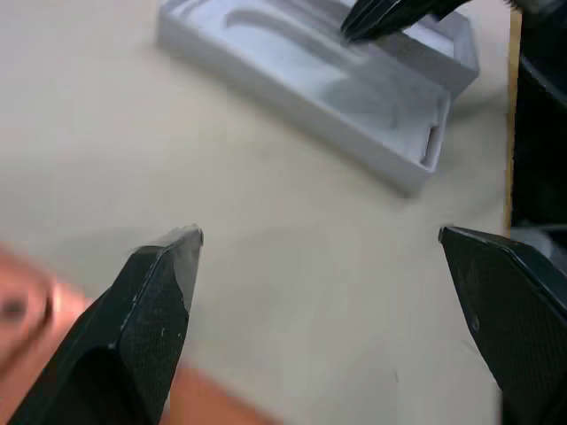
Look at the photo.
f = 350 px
measured depth of the point at (143, 297):
6.4 cm.
shallower of the point at (357, 165) and the point at (508, 326):
The point at (508, 326).
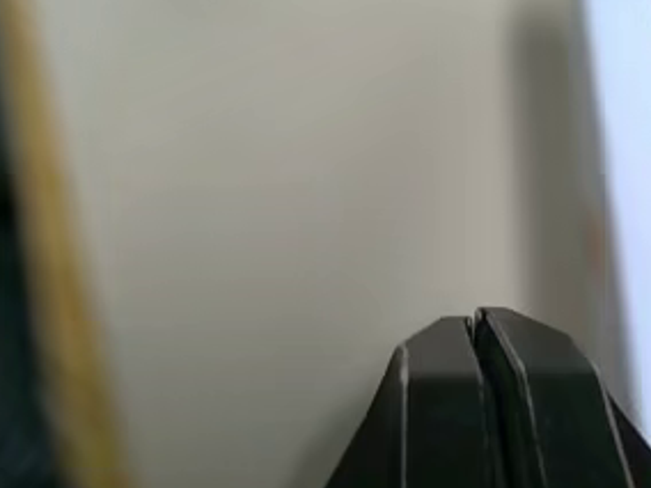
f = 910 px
measured depth of the point at (647, 198):
10.0 cm.
shallower of the point at (441, 438) and the point at (102, 319):
The point at (441, 438).
